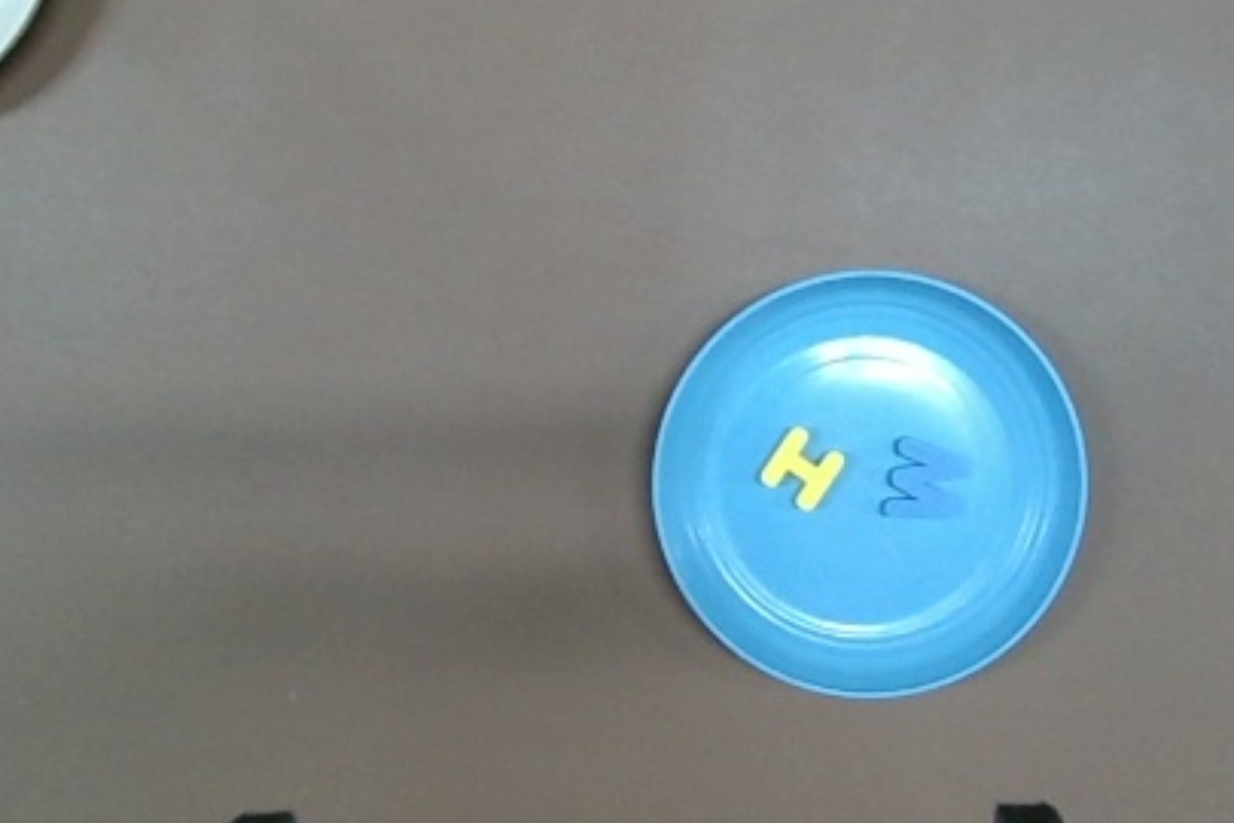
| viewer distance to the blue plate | 55.5 centimetres |
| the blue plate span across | 19.8 centimetres |
